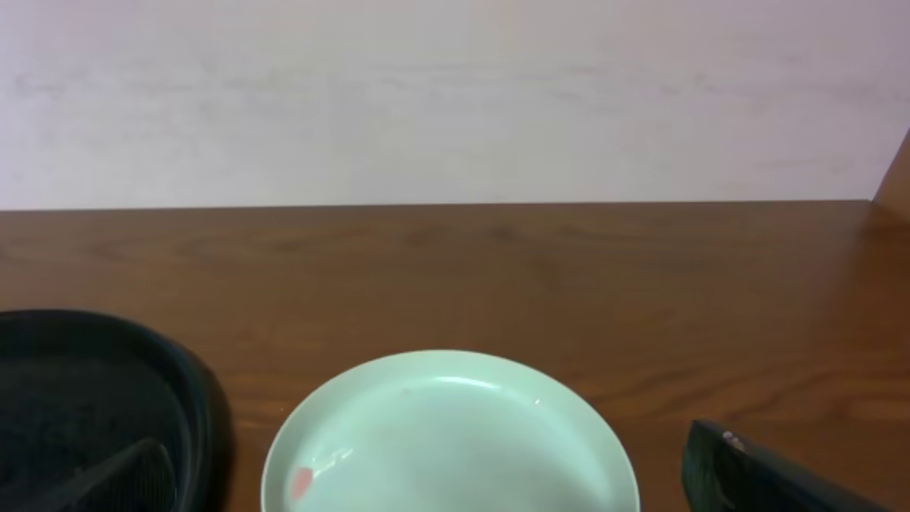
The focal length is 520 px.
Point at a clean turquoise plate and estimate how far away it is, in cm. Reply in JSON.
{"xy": [446, 466], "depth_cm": 29.4}
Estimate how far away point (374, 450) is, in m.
0.303
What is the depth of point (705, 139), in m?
0.590
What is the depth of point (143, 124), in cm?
56.5
